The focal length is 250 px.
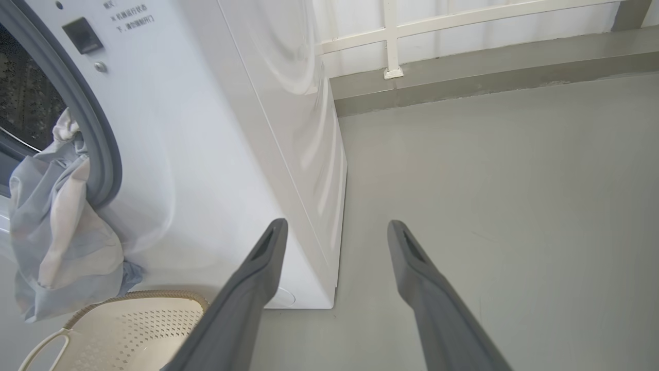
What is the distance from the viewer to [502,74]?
775 millimetres

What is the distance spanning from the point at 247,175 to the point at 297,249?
121mm

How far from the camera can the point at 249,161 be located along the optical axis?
0.708 ft

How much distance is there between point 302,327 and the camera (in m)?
0.43

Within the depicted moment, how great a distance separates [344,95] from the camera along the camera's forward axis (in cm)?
90.2

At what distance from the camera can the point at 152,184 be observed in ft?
0.88

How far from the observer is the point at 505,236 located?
0.45 m

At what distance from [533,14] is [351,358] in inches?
46.68

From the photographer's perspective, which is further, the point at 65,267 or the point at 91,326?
the point at 91,326

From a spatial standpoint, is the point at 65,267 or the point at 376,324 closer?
the point at 65,267

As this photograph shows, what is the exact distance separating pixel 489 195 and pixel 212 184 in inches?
20.86

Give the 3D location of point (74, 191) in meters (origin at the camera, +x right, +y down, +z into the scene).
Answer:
(-0.288, 0.008, 0.275)

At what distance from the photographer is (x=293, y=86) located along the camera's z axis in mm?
314

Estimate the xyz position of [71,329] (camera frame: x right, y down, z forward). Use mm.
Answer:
(-417, 236, 383)

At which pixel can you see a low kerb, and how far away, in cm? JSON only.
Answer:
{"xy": [489, 57], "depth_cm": 87.2}

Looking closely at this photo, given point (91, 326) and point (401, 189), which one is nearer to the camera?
point (91, 326)

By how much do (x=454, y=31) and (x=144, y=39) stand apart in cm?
105.8

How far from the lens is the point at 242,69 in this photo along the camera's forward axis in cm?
20.0
